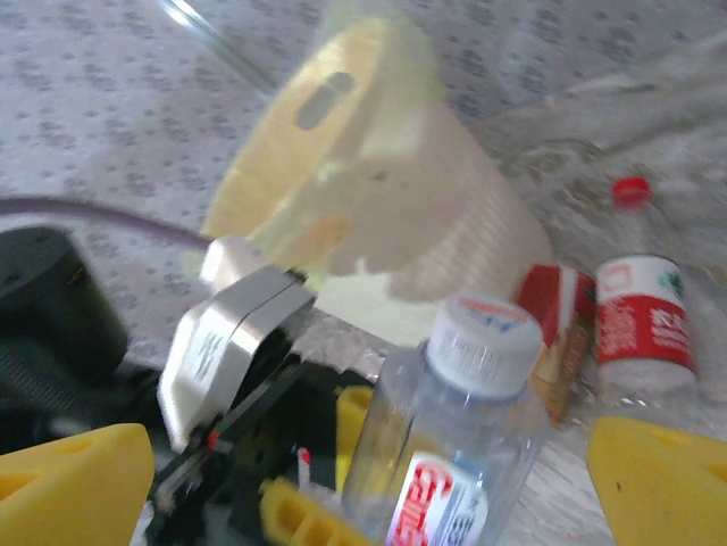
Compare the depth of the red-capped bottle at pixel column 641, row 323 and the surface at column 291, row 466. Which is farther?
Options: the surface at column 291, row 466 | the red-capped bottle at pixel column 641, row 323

the red-capped bottle at pixel column 641, row 323

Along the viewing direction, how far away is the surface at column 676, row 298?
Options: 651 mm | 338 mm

338 mm

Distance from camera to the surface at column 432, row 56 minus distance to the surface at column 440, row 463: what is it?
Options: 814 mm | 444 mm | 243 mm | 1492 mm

243 mm

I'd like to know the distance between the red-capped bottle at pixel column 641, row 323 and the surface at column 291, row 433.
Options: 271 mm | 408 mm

271 mm

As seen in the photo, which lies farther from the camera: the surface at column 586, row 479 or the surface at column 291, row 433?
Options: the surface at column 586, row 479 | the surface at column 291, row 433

the surface at column 586, row 479

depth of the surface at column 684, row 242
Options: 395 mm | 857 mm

395 mm

